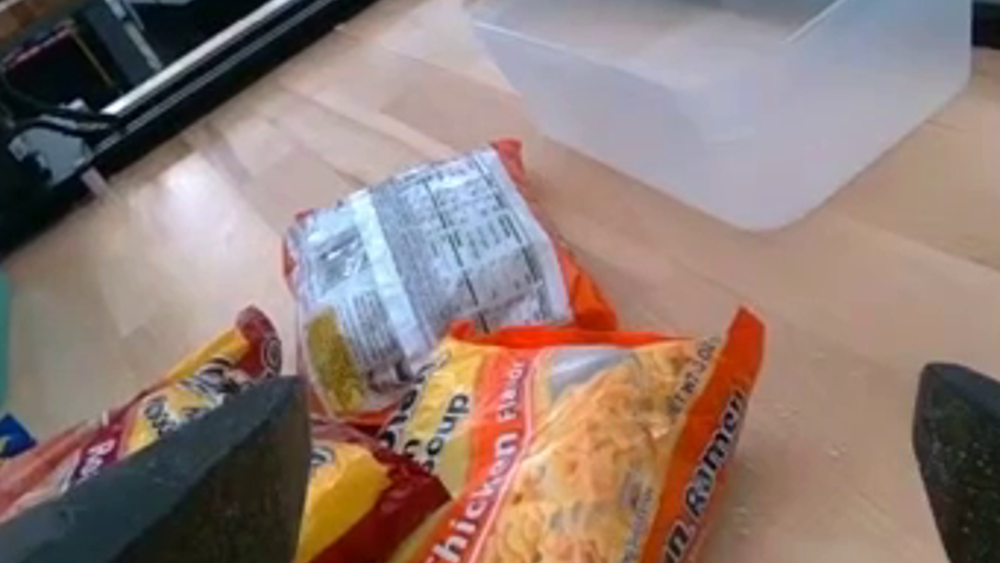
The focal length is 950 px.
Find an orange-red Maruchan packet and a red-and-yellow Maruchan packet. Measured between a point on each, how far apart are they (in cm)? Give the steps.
Orange-red Maruchan packet: at (570, 426), depth ≈ 23.5 cm
Red-and-yellow Maruchan packet: at (435, 253), depth ≈ 33.9 cm
Gap in the image plane ≈ 6.1 cm
Depth gap = 33.9 − 23.5 = 10.4 cm
Straight-line distance = √(gap in the image plane² + depth gap²) = √(6.1² + 10.4²) = 12.1 cm
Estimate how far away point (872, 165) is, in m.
0.336
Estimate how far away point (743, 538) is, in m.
0.244
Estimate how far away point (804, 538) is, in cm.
23.7
